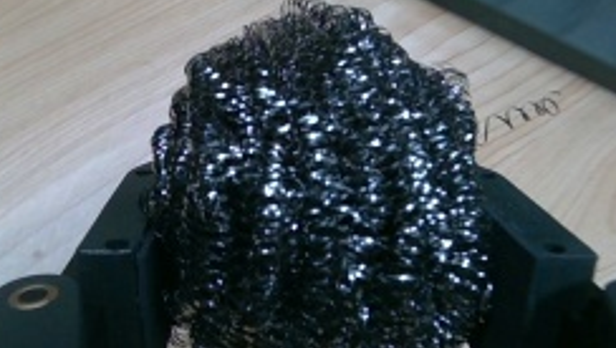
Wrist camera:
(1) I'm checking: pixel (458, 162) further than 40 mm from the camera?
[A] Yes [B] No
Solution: [A]
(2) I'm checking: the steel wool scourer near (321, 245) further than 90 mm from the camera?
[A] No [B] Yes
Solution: [A]
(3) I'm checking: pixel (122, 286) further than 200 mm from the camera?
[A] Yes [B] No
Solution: [B]
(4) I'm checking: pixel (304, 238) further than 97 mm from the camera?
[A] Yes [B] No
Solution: [B]
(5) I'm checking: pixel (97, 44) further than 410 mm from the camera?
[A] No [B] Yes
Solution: [A]
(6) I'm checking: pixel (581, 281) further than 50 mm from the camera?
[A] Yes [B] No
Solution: [A]
